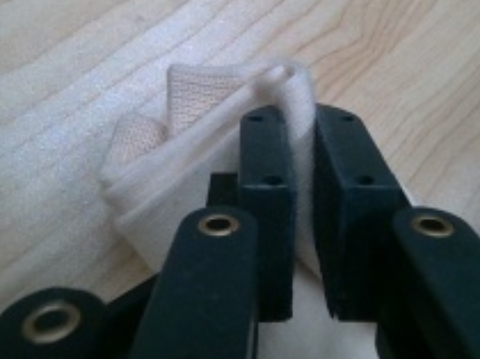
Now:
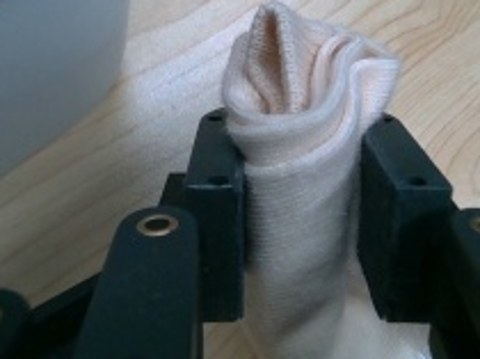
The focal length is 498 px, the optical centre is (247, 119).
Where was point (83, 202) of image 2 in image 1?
out of view
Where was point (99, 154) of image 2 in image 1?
out of view
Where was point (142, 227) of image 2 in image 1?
on the gripper
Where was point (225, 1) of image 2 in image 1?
[92, 34]
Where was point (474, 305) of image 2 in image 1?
on the gripper
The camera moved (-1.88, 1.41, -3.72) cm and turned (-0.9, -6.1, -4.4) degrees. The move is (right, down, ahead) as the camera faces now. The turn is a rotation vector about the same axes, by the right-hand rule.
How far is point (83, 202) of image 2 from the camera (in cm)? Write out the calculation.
In image 1: out of view, so can't triangulate
Depth ≈ 14.0 cm
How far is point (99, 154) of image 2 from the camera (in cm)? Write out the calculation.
In image 1: out of view, so can't triangulate
Depth ≈ 14.7 cm
